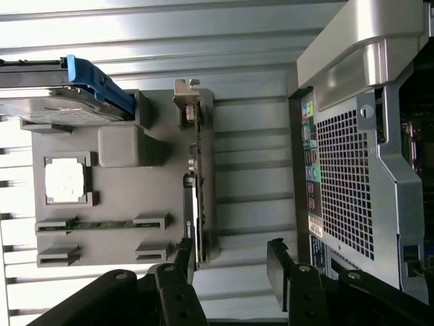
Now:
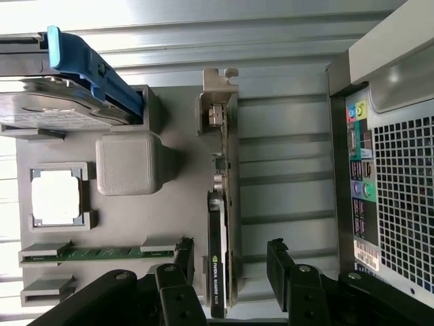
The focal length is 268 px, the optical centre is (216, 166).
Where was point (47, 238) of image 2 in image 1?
[57, 214]
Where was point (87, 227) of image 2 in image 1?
[90, 205]
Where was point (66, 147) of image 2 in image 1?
[72, 139]
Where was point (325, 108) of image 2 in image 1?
[285, 107]
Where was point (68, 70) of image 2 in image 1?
[79, 82]
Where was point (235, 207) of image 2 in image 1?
[211, 189]
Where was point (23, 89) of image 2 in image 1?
[48, 94]
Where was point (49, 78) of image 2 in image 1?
[67, 87]
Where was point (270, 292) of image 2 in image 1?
[241, 260]
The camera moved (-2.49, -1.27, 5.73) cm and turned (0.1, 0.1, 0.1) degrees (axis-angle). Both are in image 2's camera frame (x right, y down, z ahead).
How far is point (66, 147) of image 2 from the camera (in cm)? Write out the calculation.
Match in image 1: (72, 139)
Lens distortion: small
With the camera's turn undone = (72, 139) rotated by (-0.1, -0.1, -0.1) degrees = (71, 140)
Parallax in y = 140 - 147 = -7 px, too small to triangulate
Depth ≈ 26.0 cm
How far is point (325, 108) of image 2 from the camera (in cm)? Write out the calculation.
Match in image 1: (285, 107)
Lens distortion: small
With the camera's turn undone = (285, 107) rotated by (-0.1, -0.1, -0.1) degrees = (284, 107)
Parallax in x = 284 - 325 = -41 px
Pixels from centre = 284 - 216 = 68 px
Depth = (focal length · move right - pixels from centre · move ahead) / parallax = (268 · (-2.49) - 68 · 5.73) / (-41) = (-667.32 - 389.64) / (-41) = -1056.96 / (-41) = 25.8 cm
